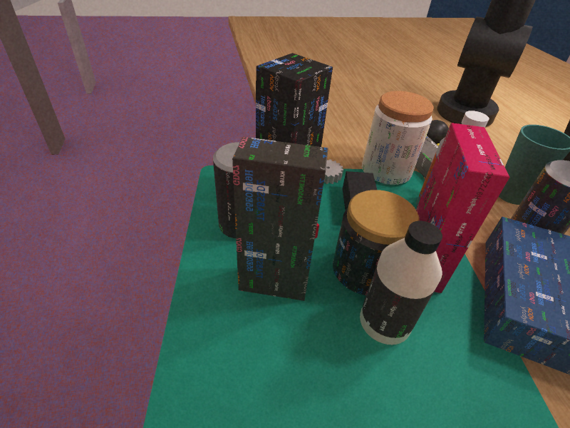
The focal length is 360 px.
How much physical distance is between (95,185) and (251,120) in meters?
1.09

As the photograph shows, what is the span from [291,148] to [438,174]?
7.88 inches

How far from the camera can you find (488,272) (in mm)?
477

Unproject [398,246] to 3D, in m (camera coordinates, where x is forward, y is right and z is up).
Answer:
(0.345, 0.108, -0.031)

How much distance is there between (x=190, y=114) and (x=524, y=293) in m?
2.44

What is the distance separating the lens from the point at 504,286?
1.339 ft

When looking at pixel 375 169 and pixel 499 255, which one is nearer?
pixel 499 255

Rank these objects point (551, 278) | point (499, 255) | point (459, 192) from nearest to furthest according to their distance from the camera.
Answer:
point (459, 192)
point (551, 278)
point (499, 255)

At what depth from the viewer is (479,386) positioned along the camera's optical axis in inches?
14.80

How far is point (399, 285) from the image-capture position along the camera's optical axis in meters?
0.34

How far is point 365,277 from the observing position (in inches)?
16.67

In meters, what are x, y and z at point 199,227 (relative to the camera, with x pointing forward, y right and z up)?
(0.523, -0.123, -0.019)

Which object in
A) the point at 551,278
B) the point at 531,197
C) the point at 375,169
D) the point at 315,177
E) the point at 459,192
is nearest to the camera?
the point at 315,177

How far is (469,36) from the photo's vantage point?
718 mm

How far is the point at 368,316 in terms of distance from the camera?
1.314 ft

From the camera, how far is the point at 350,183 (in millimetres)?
560

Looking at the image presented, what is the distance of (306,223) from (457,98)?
2.110 ft

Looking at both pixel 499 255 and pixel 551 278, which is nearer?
pixel 551 278

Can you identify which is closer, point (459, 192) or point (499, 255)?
point (459, 192)

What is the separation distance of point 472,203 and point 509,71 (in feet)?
1.71

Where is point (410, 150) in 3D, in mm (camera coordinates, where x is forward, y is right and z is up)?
(574, 200, 101)

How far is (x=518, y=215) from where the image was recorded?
1.705 ft

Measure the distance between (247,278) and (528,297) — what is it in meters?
0.31
